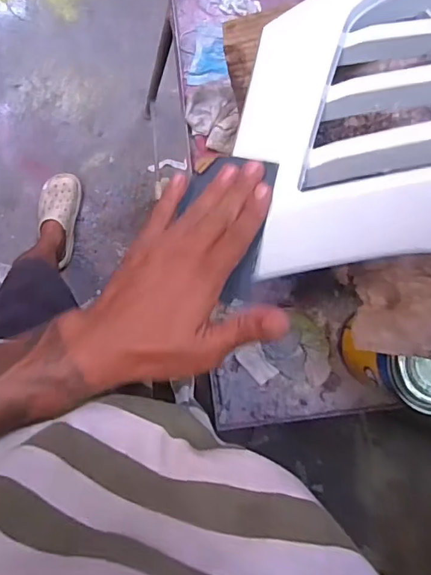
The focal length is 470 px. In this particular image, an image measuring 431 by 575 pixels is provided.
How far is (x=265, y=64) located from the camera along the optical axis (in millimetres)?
391

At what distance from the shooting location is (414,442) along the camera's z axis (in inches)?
63.41

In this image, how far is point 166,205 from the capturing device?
0.36 metres

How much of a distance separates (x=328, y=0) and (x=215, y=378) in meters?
0.49

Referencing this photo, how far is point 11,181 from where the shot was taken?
123.3cm

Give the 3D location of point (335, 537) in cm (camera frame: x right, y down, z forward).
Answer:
(6.4, 13.9, 33.7)

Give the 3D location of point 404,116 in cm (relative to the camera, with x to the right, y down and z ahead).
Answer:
(19.0, -18.0, 49.9)

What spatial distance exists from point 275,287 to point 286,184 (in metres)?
0.35

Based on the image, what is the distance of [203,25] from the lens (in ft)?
2.04

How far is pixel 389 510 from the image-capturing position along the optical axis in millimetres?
1616

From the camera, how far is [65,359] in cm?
31.3

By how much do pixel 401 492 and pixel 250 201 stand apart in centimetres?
150.1

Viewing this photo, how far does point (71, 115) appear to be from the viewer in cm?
121.7

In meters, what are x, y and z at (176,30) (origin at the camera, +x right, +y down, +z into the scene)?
(-0.054, -0.366, 0.615)

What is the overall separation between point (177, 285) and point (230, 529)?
14.6 cm

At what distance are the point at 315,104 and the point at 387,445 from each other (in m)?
1.44

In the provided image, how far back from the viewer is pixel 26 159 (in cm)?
122.5

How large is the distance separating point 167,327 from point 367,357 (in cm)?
40.1
